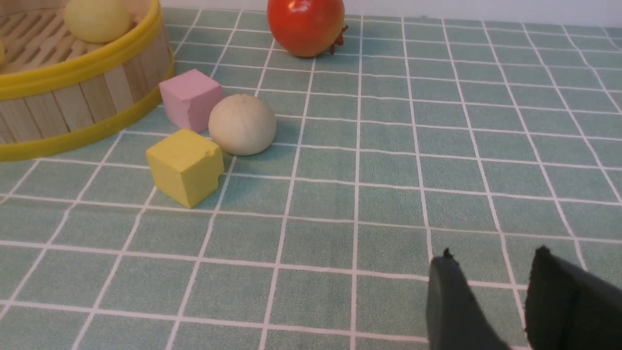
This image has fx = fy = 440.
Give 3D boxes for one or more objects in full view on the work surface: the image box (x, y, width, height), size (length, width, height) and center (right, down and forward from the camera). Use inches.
yellow cube: [146, 129, 79, 80], [1.4, 1.4, 1.4], [-3.4, -0.1, 12.3] in

